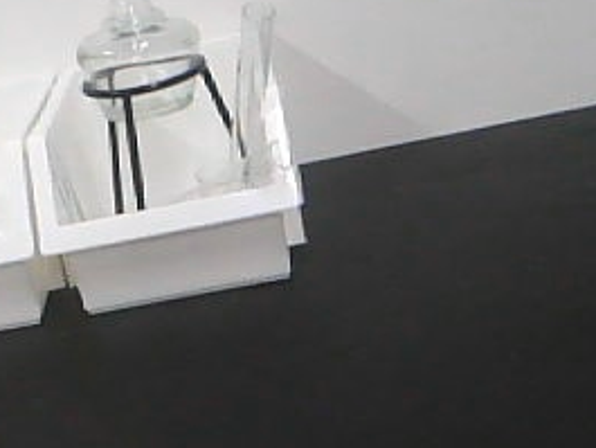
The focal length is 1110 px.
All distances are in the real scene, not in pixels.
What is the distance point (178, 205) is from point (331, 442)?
0.184m

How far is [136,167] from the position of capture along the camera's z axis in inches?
25.21

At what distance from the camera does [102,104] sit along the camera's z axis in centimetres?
66.1

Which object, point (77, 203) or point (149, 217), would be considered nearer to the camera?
point (149, 217)

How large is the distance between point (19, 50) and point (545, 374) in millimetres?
467

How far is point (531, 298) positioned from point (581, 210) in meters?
0.115

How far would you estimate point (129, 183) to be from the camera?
27.51 inches

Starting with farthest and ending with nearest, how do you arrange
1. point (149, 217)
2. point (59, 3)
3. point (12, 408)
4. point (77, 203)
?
point (59, 3), point (77, 203), point (149, 217), point (12, 408)

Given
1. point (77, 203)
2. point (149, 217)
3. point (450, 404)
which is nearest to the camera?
point (450, 404)

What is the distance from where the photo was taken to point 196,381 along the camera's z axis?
0.559 meters

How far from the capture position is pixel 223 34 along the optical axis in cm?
81.6

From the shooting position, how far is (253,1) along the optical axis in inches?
31.69

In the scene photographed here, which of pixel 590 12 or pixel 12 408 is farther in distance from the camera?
pixel 590 12

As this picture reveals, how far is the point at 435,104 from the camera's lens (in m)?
0.846

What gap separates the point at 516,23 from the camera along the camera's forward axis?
82.9 cm

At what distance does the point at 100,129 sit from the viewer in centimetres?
75.8

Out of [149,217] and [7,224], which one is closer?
[149,217]

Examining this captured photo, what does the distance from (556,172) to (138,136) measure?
0.274 metres

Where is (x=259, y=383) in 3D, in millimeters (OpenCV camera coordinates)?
(-19, 79, 549)

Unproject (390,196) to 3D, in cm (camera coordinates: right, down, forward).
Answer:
(6.1, -1.8, 75.5)

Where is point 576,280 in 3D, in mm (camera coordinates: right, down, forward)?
(143, 30, 602)

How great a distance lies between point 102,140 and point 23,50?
109 mm

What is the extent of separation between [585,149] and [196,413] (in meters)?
0.370
